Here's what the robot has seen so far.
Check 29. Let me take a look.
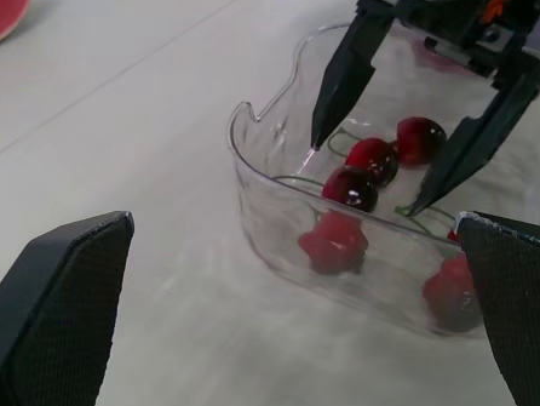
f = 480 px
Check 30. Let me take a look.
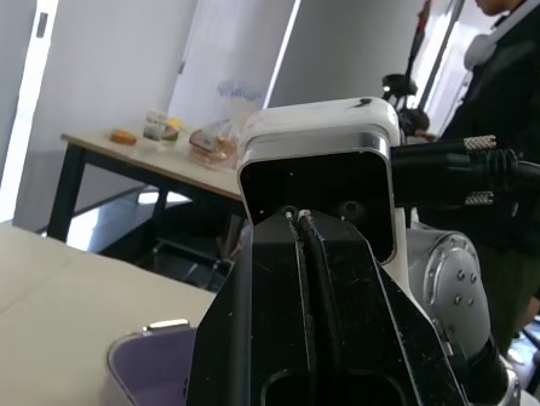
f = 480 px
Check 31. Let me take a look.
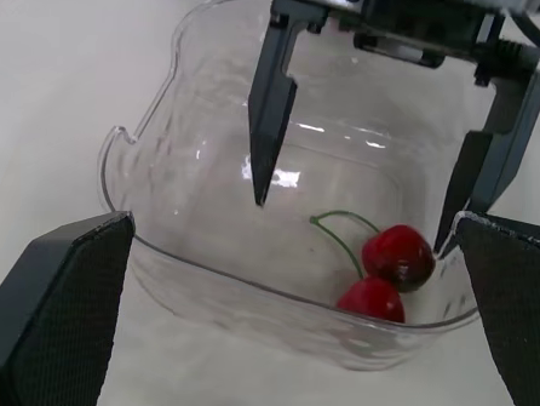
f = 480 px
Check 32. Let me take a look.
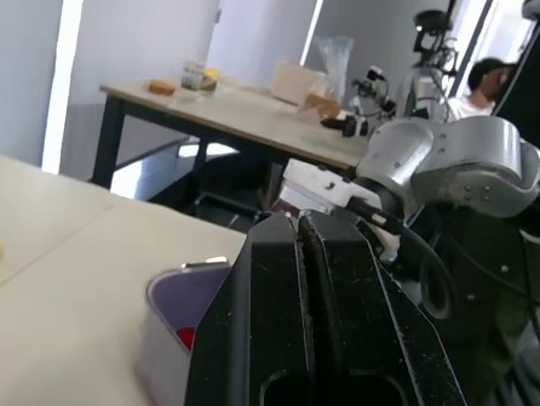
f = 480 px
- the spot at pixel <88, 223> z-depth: 21.9in.
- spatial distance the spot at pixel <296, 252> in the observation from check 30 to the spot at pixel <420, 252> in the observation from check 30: 7.2in.
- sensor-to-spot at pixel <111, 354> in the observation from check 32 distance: 14.3in.
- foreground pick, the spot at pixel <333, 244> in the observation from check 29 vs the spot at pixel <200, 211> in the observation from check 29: The spot at pixel <333, 244> in the observation from check 29.
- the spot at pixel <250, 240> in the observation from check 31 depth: 9.2in.
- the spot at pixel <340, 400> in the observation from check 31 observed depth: 7.8in.
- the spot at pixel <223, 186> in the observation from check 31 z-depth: 9.8in.
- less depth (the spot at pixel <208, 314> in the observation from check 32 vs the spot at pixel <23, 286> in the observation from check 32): The spot at pixel <208, 314> in the observation from check 32.
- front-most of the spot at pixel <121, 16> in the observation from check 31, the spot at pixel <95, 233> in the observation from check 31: The spot at pixel <95, 233> in the observation from check 31.
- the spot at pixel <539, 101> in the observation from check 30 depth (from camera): 38.0in.
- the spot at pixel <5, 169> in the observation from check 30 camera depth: 47.5in.
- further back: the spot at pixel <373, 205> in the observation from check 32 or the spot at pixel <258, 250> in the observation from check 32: The spot at pixel <373, 205> in the observation from check 32.
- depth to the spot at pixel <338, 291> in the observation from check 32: 2.6in.
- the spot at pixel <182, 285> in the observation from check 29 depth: 9.3in.
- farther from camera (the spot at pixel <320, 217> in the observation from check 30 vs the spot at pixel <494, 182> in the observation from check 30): The spot at pixel <494, 182> in the observation from check 30.
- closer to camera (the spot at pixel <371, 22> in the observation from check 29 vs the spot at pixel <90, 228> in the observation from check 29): The spot at pixel <90, 228> in the observation from check 29.
